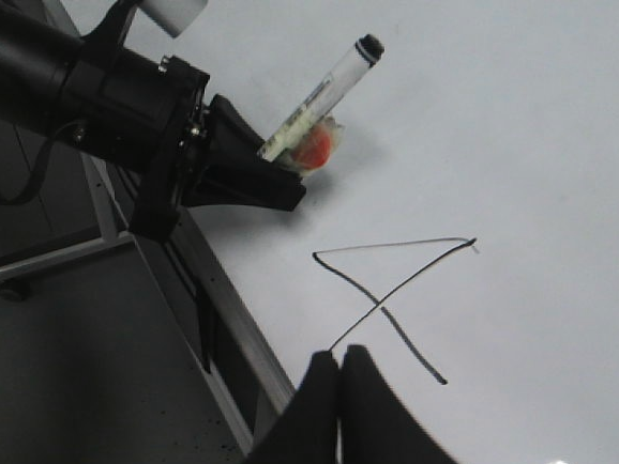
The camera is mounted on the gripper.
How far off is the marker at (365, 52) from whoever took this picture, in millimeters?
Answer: 264 mm
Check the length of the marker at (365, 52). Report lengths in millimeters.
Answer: 94 mm
